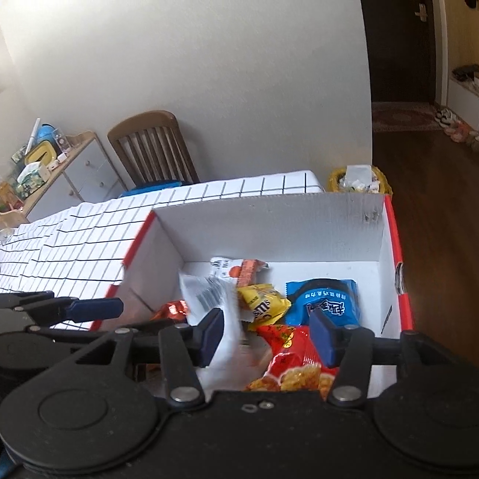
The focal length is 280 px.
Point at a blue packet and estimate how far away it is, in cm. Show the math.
Pixel: (335, 296)
Edge pixels: (290, 301), (357, 302)
Size in pixels = √((357 - 290)² + (302 - 301)²) = 67 px
Actual size ≈ 6.9 cm
Distance = focal length · actual size / size in pixels = 280 · 6.9 / 67 = 28.8 cm
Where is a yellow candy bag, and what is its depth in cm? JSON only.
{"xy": [268, 306], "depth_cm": 27.4}
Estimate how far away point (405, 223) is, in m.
1.31
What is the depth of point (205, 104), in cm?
100.2
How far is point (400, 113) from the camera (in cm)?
210.2
